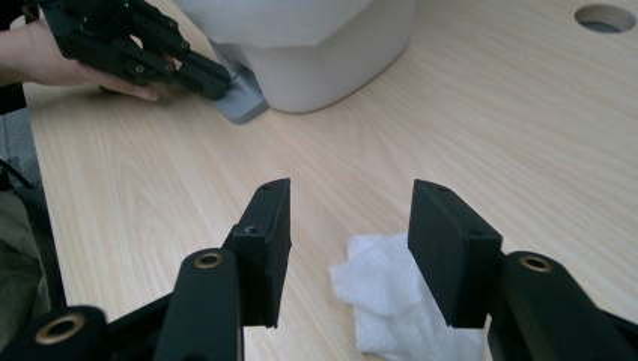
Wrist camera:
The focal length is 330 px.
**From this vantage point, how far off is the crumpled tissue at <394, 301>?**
17.7 centimeters

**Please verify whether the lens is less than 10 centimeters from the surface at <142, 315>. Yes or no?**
Yes

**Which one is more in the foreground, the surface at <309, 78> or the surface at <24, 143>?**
The surface at <309, 78>

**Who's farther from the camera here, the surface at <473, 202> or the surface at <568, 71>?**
The surface at <568, 71>

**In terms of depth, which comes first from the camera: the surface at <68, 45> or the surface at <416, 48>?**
The surface at <68, 45>

